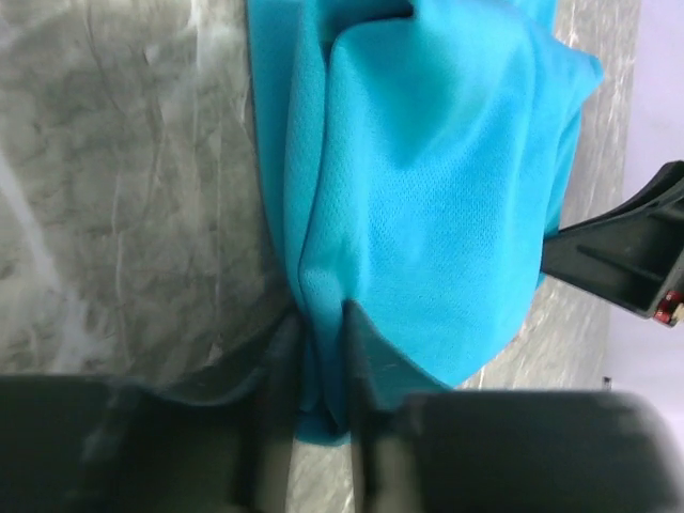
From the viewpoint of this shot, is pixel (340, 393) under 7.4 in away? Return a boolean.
True
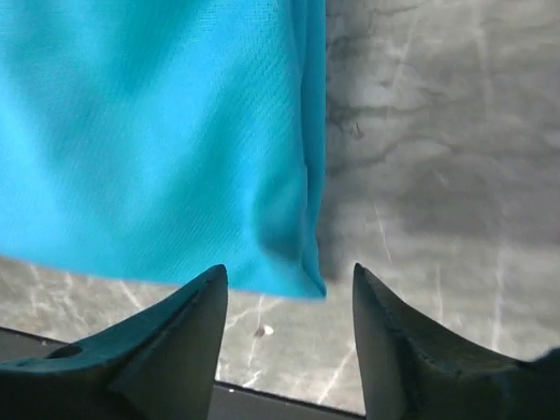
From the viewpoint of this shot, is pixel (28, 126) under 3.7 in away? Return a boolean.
False
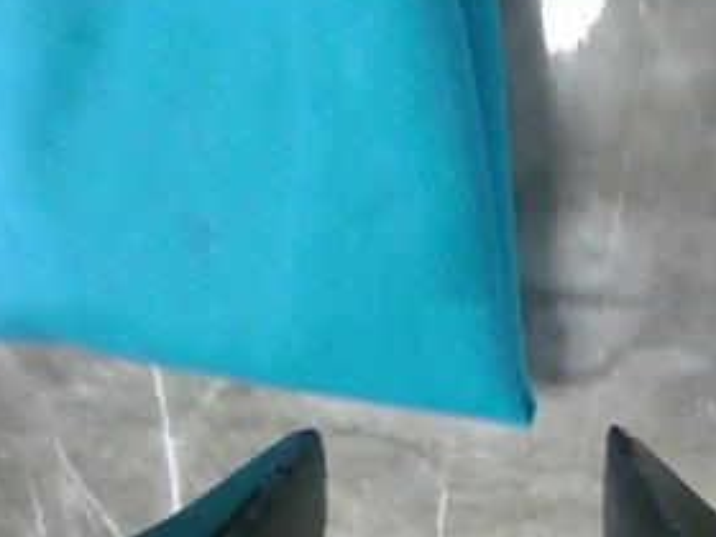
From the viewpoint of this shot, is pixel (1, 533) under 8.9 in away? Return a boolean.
False
